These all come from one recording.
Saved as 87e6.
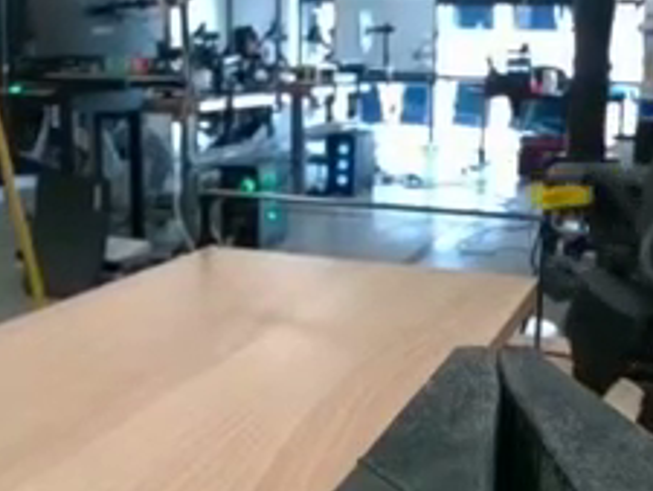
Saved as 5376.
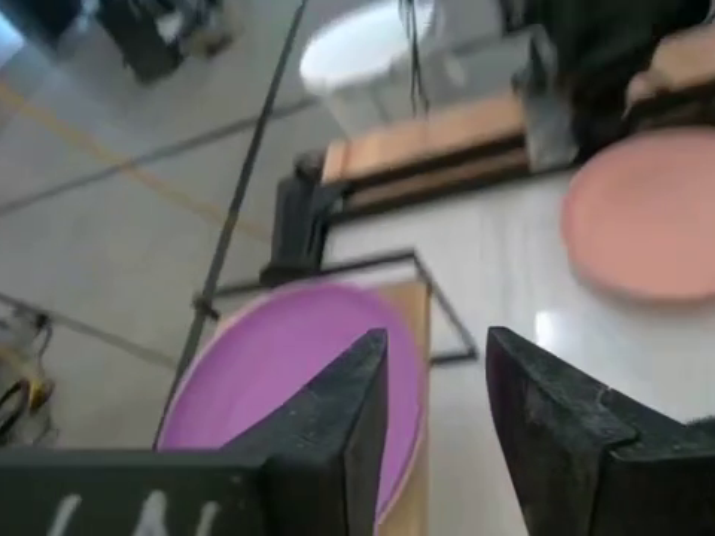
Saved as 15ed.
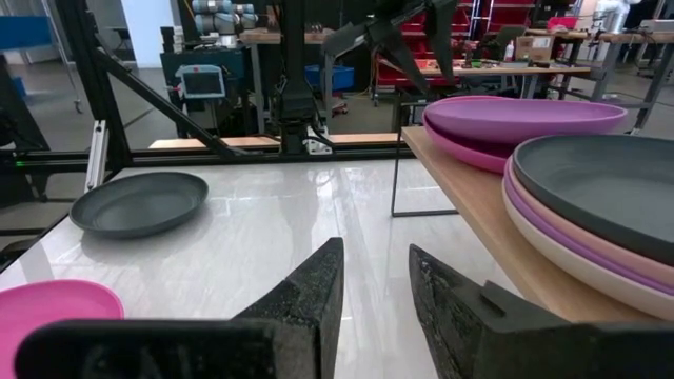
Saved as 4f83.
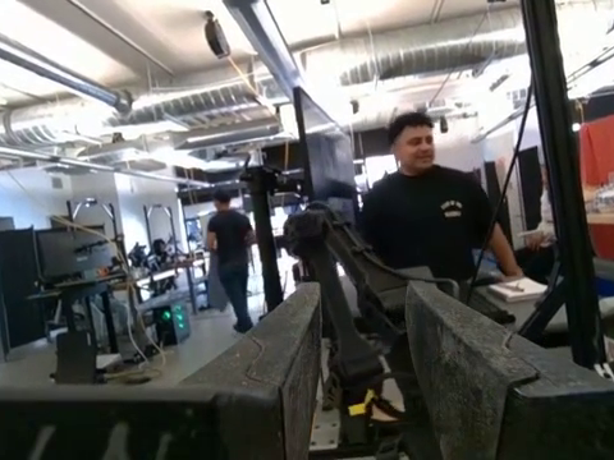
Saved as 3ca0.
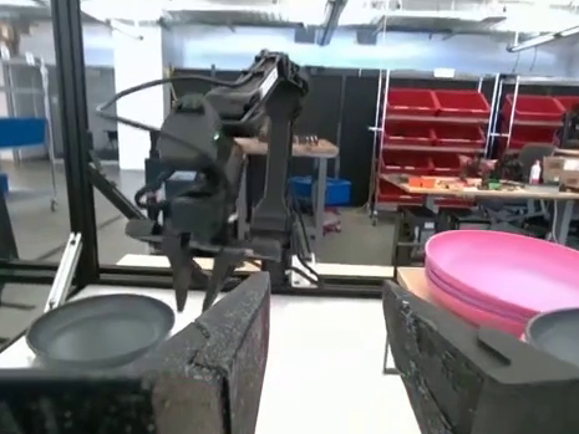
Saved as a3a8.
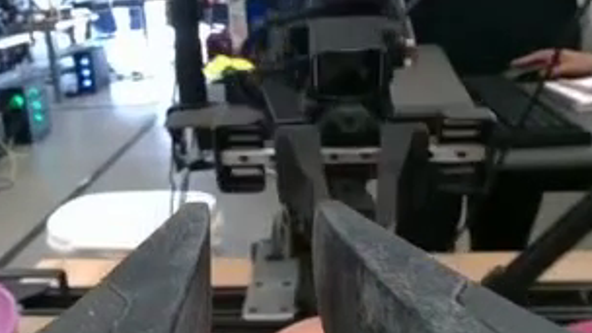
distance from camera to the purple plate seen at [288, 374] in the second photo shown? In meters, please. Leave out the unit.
0.34
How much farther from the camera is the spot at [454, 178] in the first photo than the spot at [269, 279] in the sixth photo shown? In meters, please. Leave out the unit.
3.97
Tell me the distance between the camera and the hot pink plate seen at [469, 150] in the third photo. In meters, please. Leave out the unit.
0.33
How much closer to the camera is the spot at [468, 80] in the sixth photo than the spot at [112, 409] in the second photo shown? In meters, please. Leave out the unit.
0.60
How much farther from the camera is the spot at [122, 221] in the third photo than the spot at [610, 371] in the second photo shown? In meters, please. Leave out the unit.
0.12
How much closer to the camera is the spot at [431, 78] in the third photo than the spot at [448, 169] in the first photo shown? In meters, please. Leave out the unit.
1.68
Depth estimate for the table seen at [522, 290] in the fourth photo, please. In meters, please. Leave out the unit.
1.13
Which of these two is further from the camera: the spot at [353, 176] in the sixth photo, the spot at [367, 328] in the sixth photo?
spot at [353, 176] in the sixth photo
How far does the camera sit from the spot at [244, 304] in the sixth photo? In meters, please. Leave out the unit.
0.66
